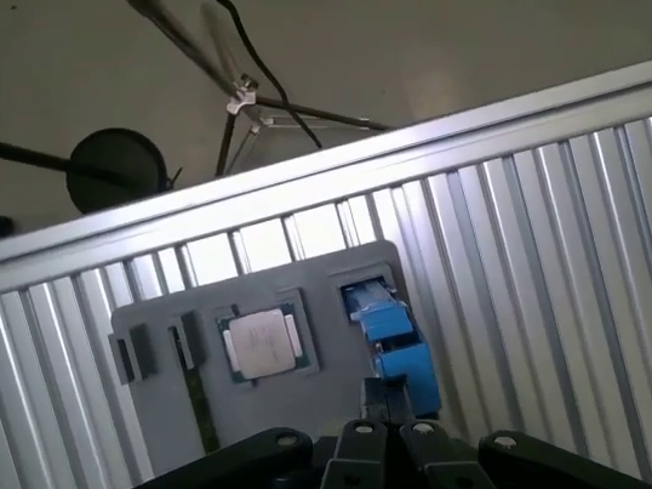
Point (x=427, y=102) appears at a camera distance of 110.2 centimetres.
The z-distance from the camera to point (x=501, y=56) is 109.5 centimetres.
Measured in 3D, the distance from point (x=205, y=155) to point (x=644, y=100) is 95.2 centimetres.
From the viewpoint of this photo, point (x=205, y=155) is 112.8 centimetres away.
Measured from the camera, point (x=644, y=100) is 32.6 centimetres away.
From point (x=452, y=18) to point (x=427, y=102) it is 20.3 centimetres.
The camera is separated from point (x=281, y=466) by 10.1 centimetres.
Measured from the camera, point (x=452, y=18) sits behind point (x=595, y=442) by 77.1 centimetres.
